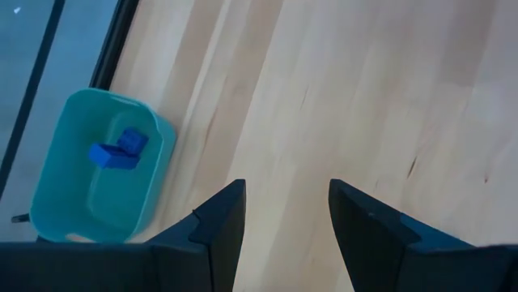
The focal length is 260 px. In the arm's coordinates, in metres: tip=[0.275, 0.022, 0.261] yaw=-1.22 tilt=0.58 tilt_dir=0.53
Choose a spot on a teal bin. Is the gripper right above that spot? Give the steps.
Teal bin: pixel (94, 203)
Spot straight below the gripper: (290, 204)
Error right in the image: about -0.303 m
Error up in the image: about 0.001 m
Image right, in the arm's axes = (cos(yaw), sin(yaw)) = (cos(-1.22), sin(-1.22)) = (0.344, -0.939)
Image up, in the arm's axes = (-sin(yaw), cos(yaw)) = (0.939, 0.344)
Move = error right * image right + error up * image up = -0.303 * (0.344, -0.939) + 0.001 * (0.939, 0.344) = (-0.103, 0.285) m
Target = tip + move = (0.275, 0.022) + (-0.103, 0.285) = (0.172, 0.307) m
Length of the move = sqrt((-0.103)^2 + 0.285^2) = 0.303 m
Lined up (within 0.02 m)? 0.303 >= 0.02, so no
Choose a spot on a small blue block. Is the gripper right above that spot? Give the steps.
Small blue block: pixel (132, 141)
Spot straight below the gripper: (290, 204)
Error right in the image: about -0.232 m
Error up in the image: about 0.090 m
Image right, in the arm's axes = (cos(yaw), sin(yaw)) = (cos(-1.22), sin(-1.22)) = (0.344, -0.939)
Image up, in the arm's axes = (-sin(yaw), cos(yaw)) = (0.939, 0.344)
Move = error right * image right + error up * image up = -0.232 * (0.344, -0.939) + 0.090 * (0.939, 0.344) = (0.005, 0.249) m
Target = tip + move = (0.275, 0.022) + (0.005, 0.249) = (0.280, 0.271) m
Length of the move = sqrt(0.005^2 + 0.249^2) = 0.249 m
Lined up (within 0.02 m)? 0.249 >= 0.02, so no
